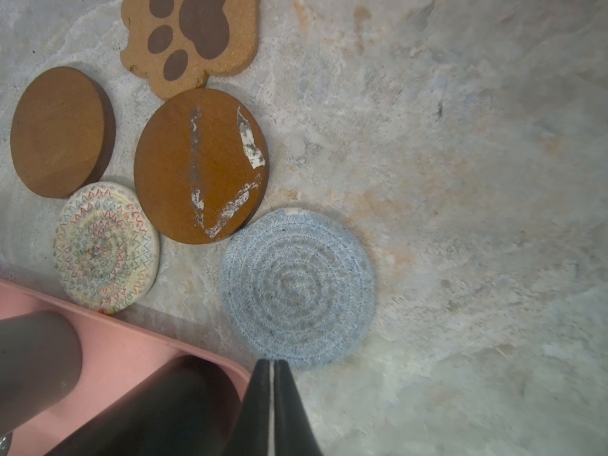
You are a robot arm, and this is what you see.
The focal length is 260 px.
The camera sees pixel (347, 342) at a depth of 17 cm.
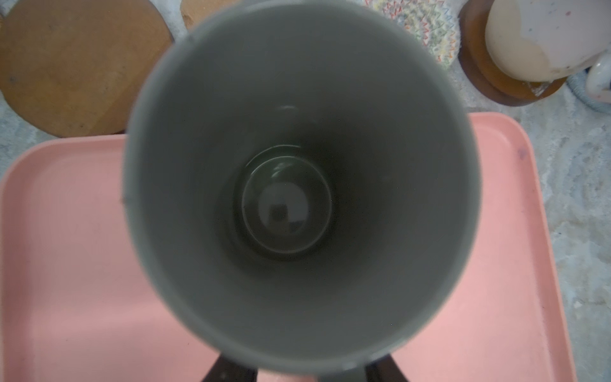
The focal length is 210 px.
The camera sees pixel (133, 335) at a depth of 14 cm.
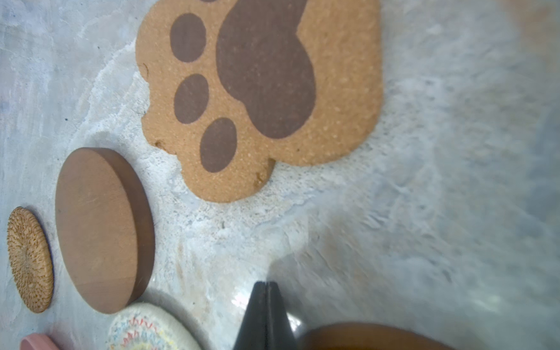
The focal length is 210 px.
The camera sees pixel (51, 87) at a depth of 17 cm.
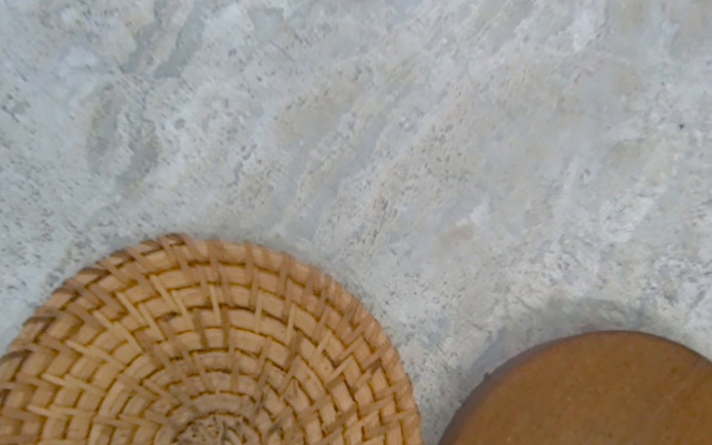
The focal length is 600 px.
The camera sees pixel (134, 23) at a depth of 17 cm.
